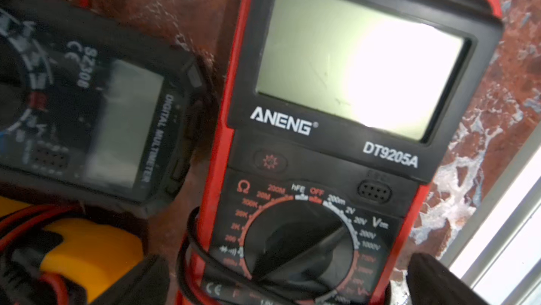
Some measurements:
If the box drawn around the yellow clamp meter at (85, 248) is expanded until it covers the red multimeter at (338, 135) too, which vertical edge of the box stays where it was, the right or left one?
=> left
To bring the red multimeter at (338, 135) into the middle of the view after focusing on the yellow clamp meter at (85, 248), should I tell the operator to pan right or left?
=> right
